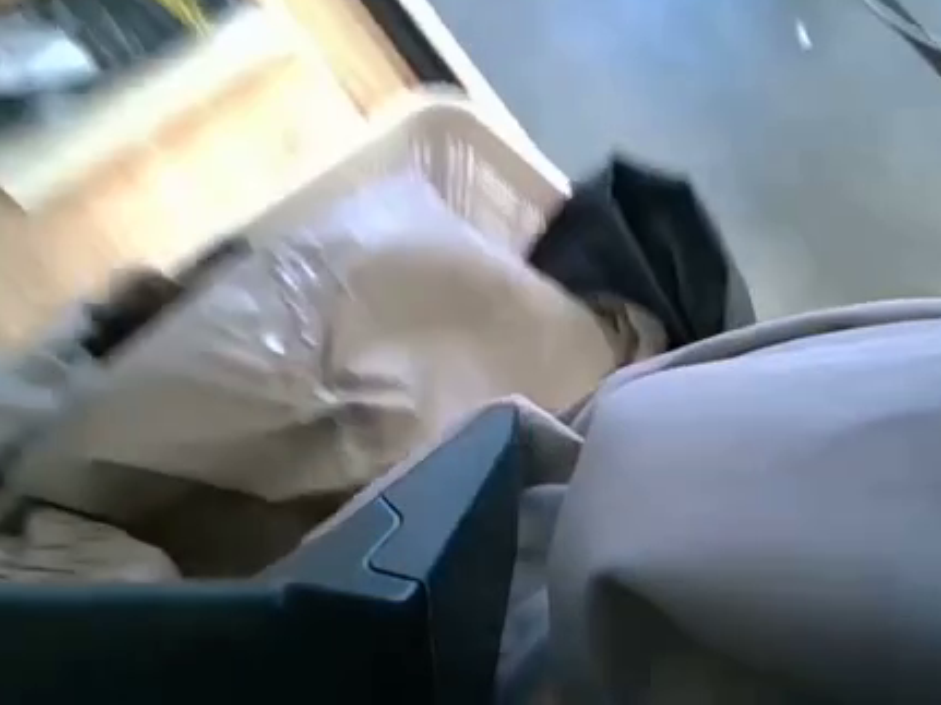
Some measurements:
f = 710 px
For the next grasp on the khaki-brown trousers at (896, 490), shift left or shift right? Right
